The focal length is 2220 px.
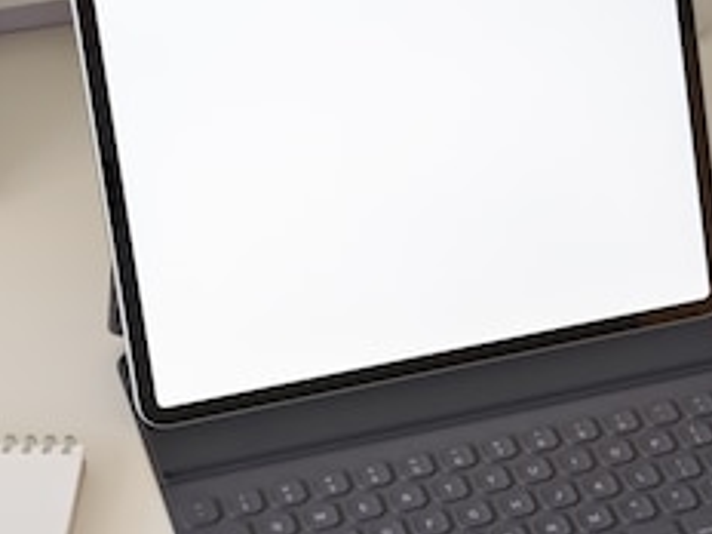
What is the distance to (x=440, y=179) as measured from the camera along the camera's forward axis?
97 centimetres

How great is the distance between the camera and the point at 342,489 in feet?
3.04

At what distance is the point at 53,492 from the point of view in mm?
922

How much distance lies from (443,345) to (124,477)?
15 cm

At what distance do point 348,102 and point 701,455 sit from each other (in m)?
0.21

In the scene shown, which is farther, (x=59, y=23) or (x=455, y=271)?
(x=59, y=23)

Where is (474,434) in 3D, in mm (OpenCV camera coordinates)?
(51, 71, 952)

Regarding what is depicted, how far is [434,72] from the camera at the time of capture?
0.97 meters

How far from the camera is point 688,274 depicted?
100cm

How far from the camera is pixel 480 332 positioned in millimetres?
977

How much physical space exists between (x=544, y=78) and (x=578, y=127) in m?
0.03

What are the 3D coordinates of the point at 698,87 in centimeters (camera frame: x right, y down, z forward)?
(15, -8, 100)

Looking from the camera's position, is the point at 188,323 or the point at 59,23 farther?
the point at 59,23

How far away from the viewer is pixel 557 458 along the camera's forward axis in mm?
939

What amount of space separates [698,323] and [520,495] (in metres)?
0.14

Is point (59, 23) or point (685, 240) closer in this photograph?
point (685, 240)

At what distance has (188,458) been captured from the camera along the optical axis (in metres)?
0.94

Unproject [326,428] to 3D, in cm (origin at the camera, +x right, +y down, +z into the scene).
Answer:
(-1, 7, 96)

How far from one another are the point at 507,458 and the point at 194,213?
0.17 meters

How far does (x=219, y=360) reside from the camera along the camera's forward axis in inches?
37.5

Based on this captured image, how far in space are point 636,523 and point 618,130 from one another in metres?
0.18
